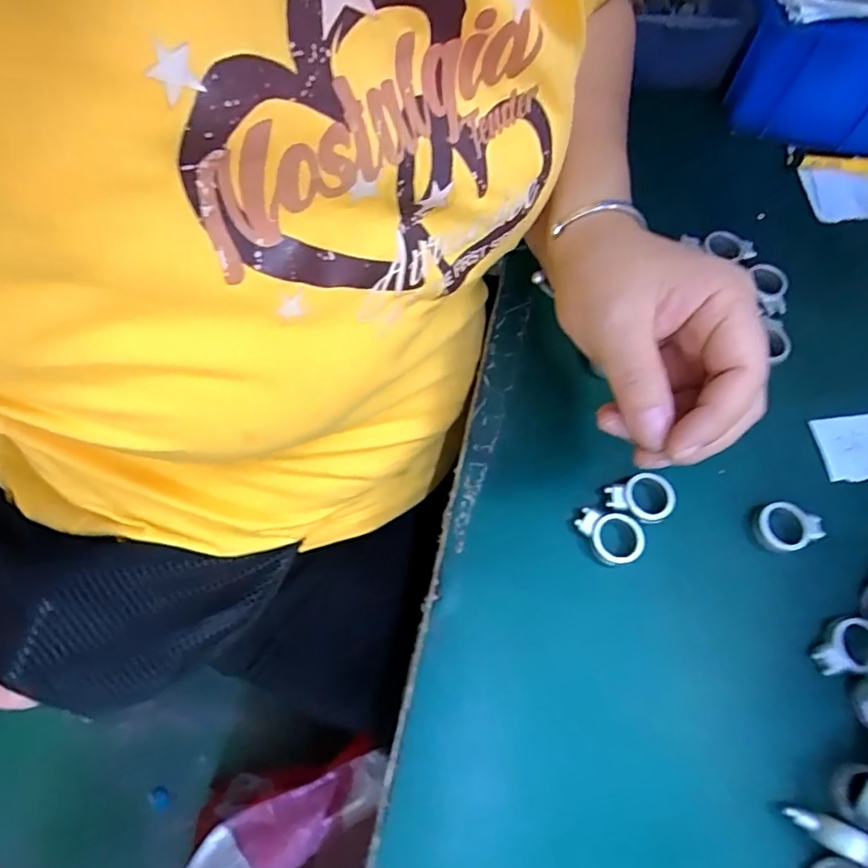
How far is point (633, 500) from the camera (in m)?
0.29
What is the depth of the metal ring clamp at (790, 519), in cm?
29.7
